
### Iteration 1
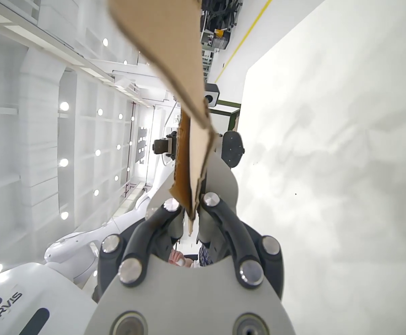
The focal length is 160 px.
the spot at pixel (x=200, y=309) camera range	0.05 metres.

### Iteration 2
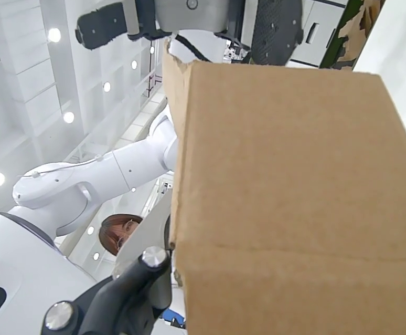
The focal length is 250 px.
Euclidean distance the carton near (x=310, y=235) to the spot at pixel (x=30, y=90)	4.96 metres.
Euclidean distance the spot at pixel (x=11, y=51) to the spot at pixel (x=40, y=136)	1.36 metres.

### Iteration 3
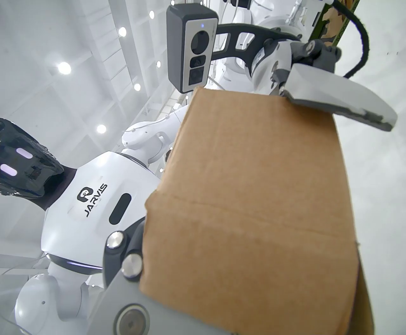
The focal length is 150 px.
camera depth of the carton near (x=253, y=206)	0.06 metres.
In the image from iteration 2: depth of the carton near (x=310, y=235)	0.06 metres.
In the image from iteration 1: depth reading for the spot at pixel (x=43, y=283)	0.28 metres.

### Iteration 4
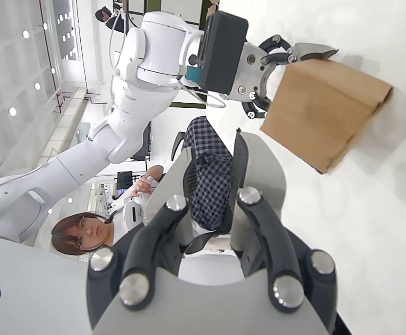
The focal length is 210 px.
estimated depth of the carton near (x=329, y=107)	0.15 metres.
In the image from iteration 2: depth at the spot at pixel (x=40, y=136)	4.22 metres.
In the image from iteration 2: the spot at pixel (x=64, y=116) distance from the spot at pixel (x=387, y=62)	5.21 metres.
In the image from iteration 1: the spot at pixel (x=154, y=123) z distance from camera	6.69 metres.
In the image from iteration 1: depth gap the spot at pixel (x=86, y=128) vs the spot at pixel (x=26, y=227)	1.37 metres.
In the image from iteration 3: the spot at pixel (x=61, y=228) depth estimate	0.29 metres.
